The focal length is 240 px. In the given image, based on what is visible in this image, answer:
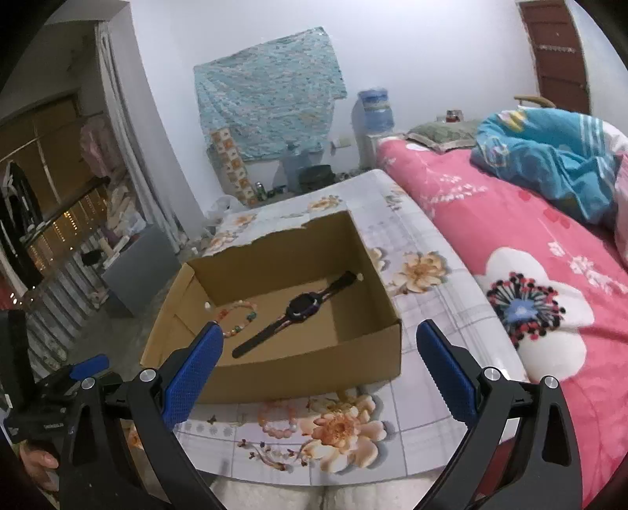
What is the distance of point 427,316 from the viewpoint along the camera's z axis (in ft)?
0.969

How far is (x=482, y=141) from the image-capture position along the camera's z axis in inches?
21.27

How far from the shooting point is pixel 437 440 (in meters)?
0.172

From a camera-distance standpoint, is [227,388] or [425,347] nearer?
[425,347]

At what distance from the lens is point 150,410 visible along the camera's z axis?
0.045m

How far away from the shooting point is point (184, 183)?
1630 millimetres

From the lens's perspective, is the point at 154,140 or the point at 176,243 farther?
the point at 176,243

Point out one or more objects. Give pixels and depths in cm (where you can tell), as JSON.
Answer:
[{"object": "pink flowered quilt", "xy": [511, 243], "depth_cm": 30.4}, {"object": "crumpled blue blanket", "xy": [549, 157]}]

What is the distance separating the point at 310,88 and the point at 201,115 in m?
1.046

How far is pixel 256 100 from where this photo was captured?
1745mm

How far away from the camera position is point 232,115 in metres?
1.807

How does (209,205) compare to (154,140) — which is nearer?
(154,140)

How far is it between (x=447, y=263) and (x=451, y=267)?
12mm

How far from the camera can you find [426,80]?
156.7 centimetres

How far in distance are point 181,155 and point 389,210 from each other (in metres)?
1.783

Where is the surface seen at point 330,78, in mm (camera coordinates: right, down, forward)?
(71, -1529, 1639)

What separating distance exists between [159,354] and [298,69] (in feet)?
7.188

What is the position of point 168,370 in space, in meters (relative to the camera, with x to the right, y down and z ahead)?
(-0.054, 0.040, 0.066)
